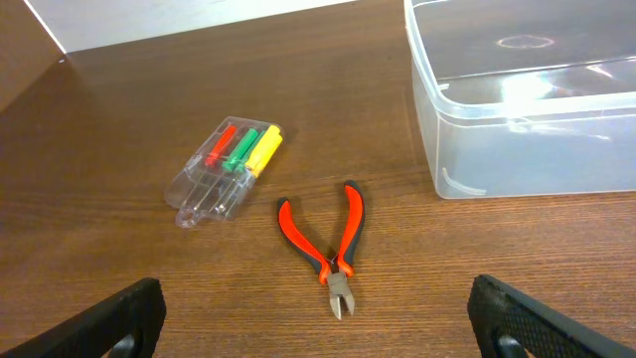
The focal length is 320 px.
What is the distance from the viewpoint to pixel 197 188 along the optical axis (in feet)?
1.012

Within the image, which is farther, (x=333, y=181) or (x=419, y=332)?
(x=333, y=181)

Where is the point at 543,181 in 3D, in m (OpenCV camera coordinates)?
(0.146, 0.001, 0.208)

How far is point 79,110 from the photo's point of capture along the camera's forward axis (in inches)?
18.30

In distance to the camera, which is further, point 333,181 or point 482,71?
point 482,71

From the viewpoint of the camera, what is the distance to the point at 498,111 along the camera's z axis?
17.2 cm

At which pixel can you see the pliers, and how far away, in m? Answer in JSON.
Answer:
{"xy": [349, 240], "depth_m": 0.234}

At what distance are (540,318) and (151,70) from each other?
1.901 feet

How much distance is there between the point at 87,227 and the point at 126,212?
0.127 ft

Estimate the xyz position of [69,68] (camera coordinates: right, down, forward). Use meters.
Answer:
(-0.456, -0.205, 0.583)

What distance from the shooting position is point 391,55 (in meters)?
0.404

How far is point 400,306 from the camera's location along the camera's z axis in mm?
207

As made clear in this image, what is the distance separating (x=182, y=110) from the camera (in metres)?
0.411

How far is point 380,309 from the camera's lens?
0.209 meters

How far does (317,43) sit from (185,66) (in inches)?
8.16

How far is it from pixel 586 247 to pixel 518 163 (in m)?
0.078

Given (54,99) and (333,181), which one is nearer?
(333,181)

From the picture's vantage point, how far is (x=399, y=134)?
1.014 ft
